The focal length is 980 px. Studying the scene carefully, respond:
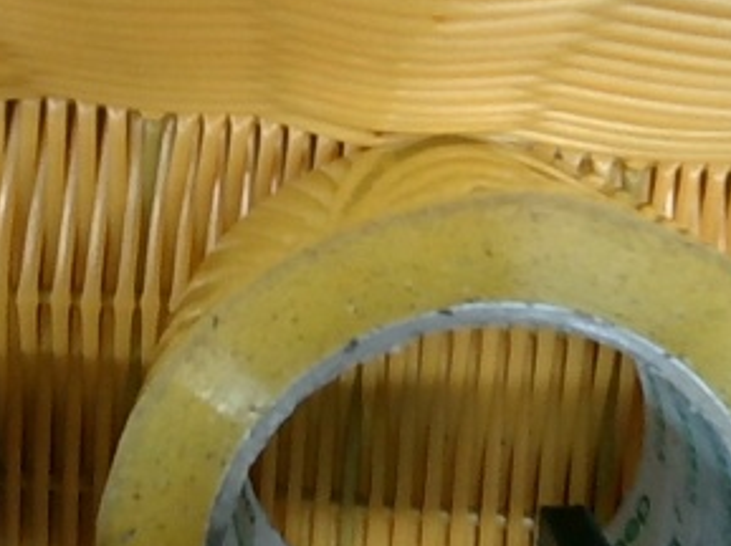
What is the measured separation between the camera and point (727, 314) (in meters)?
0.144

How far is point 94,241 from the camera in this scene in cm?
17.6

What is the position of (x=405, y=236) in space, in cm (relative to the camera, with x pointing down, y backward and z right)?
(-0.5, -13.7, 0.5)

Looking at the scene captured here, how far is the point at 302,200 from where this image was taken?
167mm

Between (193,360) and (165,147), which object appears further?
(165,147)

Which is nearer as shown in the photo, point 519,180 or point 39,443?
point 519,180

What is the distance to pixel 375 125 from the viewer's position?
6.74 inches

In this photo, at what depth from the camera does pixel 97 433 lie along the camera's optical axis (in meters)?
0.185

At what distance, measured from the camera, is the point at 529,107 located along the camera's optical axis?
0.157 m

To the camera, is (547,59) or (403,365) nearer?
(547,59)

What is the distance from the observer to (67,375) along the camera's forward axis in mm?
182

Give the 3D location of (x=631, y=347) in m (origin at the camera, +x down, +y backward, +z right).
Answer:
(0.010, -0.145, 0.038)

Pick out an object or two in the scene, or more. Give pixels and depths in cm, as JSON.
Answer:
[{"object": "tape", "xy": [489, 506], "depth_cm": 19.8}]

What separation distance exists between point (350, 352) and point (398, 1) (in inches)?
1.98

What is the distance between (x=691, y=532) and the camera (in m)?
0.178

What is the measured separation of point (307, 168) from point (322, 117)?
0.48 inches

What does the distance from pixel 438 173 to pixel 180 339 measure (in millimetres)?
51

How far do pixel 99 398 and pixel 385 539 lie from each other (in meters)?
0.063
